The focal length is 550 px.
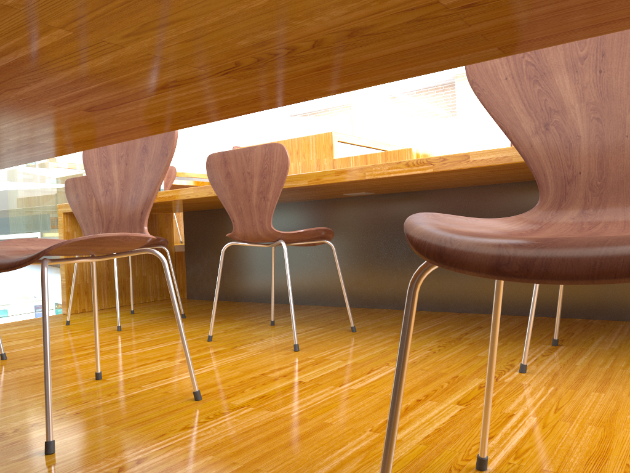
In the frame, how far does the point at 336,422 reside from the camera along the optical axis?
3.63 ft

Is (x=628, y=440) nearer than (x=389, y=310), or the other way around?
(x=628, y=440)

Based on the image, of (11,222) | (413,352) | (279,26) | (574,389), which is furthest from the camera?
(11,222)

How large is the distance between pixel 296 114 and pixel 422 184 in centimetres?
698

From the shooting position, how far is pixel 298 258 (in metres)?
2.95

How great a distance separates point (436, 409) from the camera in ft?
3.79

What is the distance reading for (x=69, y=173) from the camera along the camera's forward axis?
10.1 feet

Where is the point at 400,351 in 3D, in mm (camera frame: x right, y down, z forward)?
(88, 118, 560)

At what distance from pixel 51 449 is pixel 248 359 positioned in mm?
744

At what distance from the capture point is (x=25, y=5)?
0.39 m

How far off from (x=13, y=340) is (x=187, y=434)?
1540 millimetres

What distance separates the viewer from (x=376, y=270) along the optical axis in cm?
267

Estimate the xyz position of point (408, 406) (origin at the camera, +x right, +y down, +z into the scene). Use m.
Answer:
(0.20, 0.37, 1.18)

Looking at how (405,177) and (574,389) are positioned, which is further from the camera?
(405,177)

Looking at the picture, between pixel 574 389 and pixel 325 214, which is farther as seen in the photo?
pixel 325 214

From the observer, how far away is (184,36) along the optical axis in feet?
1.53

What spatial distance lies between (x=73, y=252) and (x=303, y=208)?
6.01ft

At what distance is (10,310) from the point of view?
2771mm

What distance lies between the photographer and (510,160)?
61.8 inches

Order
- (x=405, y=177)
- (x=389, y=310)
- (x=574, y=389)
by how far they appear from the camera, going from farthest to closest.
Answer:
(x=389, y=310) → (x=405, y=177) → (x=574, y=389)

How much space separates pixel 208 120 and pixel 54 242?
2.70ft

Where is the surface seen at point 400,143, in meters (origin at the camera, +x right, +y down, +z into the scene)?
(1.19, -1.29, 7.53)

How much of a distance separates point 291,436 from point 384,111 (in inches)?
198
